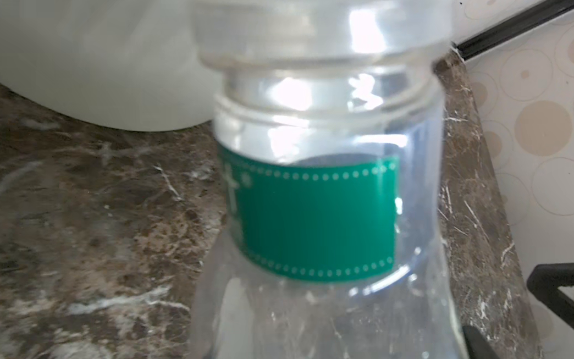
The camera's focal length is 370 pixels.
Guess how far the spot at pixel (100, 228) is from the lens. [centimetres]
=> 21.9 centimetres
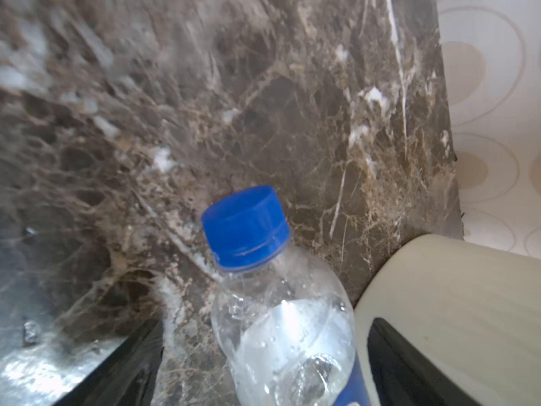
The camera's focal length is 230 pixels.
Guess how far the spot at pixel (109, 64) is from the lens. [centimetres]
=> 7.2 centimetres
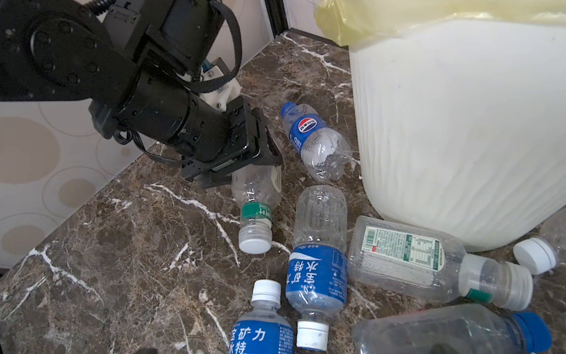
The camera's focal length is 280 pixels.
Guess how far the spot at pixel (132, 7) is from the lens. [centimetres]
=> 22.0 centimetres
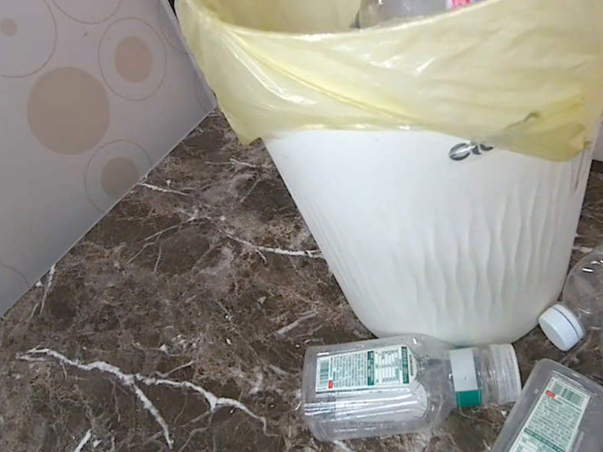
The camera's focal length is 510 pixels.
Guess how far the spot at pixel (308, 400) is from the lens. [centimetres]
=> 37.6 centimetres
